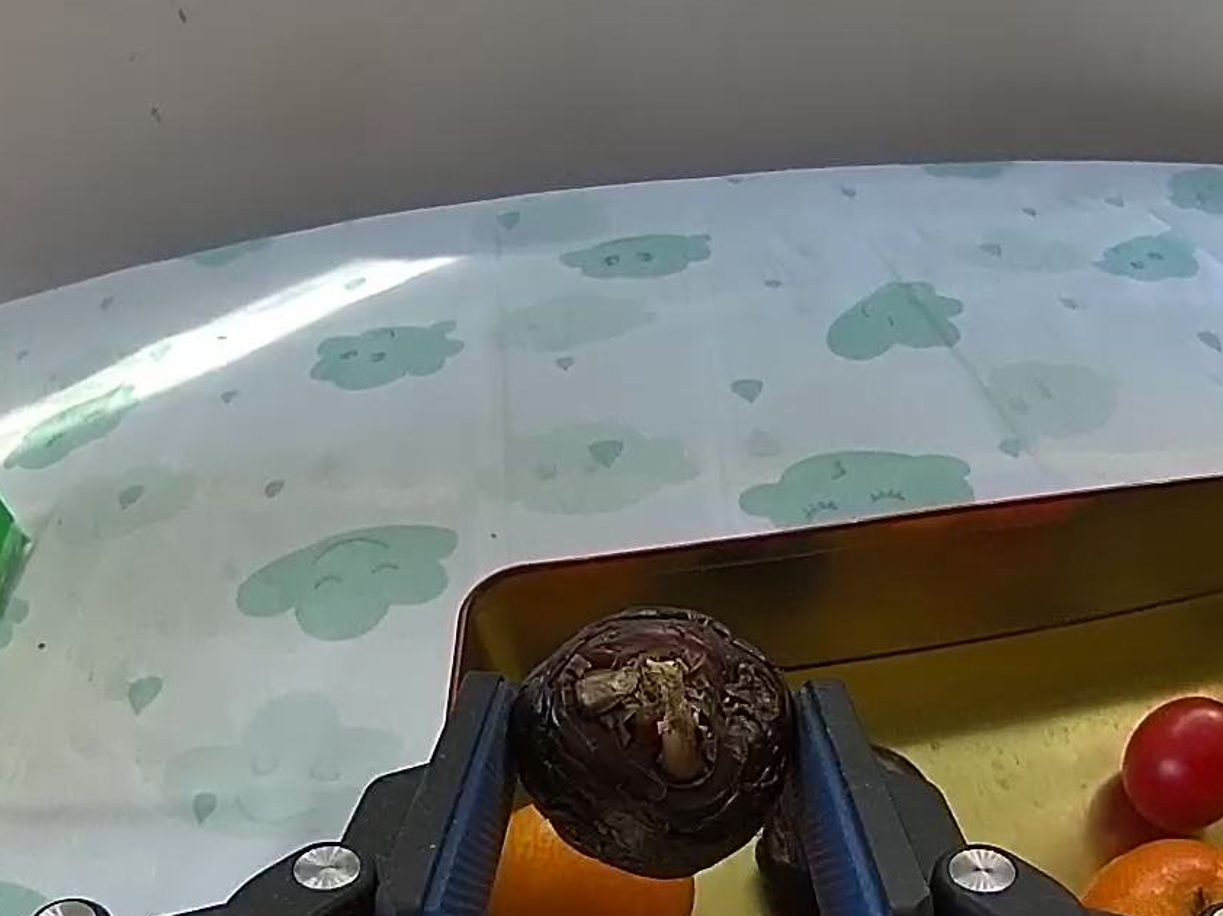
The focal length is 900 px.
Checking the red tomato against the dark round fruit near (648,738), the one with less depth is the dark round fruit.
Edge to edge, the dark round fruit near (648,738) spans 4 cm.
